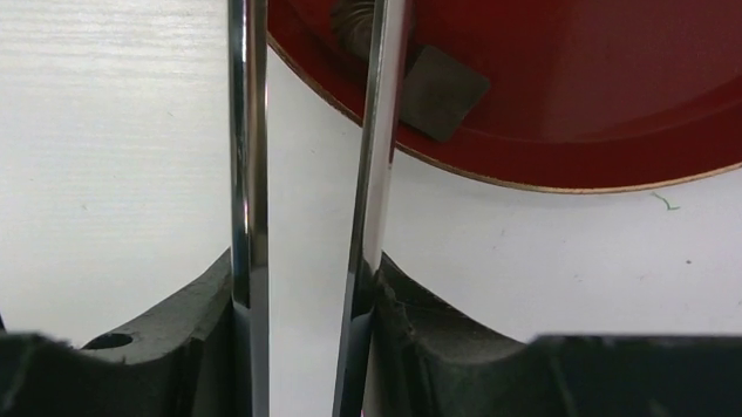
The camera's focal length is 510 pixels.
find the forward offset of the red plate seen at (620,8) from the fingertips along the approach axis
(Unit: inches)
3.2 in
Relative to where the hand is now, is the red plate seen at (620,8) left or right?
right
